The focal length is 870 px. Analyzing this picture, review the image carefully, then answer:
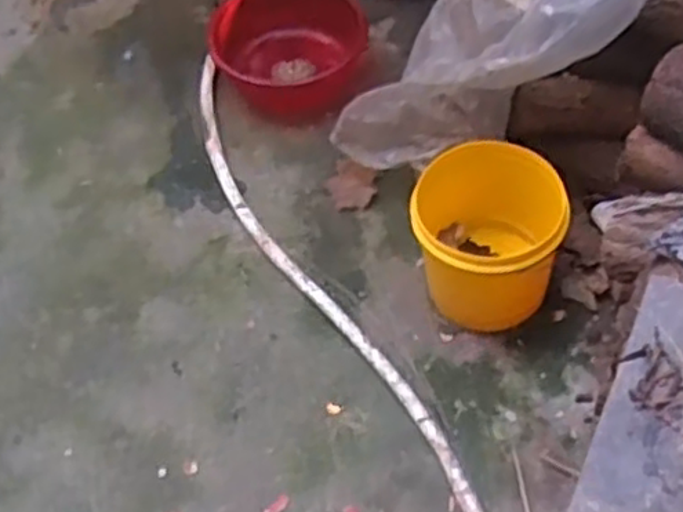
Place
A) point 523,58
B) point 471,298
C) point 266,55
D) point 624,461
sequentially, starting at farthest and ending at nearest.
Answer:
point 266,55
point 471,298
point 523,58
point 624,461

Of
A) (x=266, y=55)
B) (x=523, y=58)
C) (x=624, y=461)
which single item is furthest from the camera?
(x=266, y=55)

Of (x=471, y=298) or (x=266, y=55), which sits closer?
(x=471, y=298)

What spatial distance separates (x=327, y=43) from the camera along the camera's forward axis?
1.854 meters

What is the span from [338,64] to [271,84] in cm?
15.9

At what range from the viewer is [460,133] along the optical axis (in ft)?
5.226

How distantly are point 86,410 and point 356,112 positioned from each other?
71.0cm

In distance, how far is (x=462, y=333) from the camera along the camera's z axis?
5.119 feet

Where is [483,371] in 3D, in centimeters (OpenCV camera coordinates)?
(24.6, 20.1, 149.9)

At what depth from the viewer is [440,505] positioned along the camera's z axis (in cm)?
133.7

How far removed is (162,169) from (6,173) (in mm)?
317

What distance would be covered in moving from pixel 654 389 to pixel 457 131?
2.355 feet

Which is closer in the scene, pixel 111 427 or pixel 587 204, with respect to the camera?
pixel 111 427

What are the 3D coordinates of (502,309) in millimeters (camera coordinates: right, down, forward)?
(279, 93, 1496)

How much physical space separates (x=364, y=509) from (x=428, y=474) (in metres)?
0.114

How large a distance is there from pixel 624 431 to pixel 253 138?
101.5 centimetres

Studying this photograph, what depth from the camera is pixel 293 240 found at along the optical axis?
1.661 m

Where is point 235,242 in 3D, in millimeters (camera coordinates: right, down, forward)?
(-199, -26, 1631)

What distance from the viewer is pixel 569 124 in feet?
5.165

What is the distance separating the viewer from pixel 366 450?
1.410 m

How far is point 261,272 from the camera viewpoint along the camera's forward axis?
159.6cm

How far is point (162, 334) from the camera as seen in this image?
1.525m

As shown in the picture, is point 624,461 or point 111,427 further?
point 111,427
